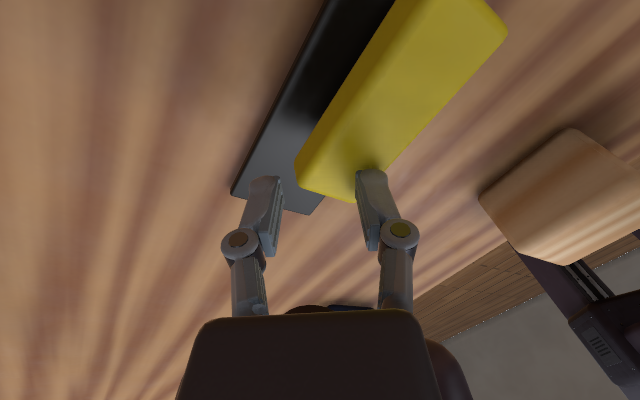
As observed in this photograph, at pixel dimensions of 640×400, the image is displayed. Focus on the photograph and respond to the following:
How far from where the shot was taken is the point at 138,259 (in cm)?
21.9

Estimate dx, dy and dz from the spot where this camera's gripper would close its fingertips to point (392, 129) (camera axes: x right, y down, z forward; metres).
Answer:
(0.029, -0.028, -0.011)

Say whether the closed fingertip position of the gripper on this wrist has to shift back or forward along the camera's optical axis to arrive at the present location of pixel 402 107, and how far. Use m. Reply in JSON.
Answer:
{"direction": "back", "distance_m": 0.017}

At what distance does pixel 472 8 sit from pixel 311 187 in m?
0.082

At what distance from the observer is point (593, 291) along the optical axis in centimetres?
72.1

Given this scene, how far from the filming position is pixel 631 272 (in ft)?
8.137

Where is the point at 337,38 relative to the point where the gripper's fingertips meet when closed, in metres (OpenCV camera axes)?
(0.008, -0.070, 0.001)

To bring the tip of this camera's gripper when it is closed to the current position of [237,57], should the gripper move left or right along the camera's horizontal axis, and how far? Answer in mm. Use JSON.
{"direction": "left", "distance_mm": 37}

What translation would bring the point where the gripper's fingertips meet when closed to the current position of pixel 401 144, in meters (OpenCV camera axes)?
(0.034, -0.023, -0.004)

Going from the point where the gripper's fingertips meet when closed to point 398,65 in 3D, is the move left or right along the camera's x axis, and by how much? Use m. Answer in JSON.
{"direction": "right", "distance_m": 0.026}

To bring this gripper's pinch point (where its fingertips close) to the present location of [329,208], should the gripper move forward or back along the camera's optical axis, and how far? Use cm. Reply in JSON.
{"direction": "forward", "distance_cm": 9.5}

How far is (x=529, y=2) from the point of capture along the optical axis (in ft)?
0.433

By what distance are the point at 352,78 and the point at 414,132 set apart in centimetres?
3.3

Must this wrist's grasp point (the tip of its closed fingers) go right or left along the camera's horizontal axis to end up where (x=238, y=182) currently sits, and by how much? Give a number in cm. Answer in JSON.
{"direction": "left", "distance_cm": 4.9}

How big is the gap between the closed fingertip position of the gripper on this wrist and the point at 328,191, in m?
0.010

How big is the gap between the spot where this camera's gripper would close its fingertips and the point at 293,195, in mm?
69

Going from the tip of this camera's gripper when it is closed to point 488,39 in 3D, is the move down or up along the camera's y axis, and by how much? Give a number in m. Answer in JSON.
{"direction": "up", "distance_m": 0.052}

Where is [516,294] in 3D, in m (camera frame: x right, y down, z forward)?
(2.001, 0.962, 2.840)

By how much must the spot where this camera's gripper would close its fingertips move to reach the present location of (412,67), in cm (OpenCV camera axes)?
(3.1, -4.4, -2.8)
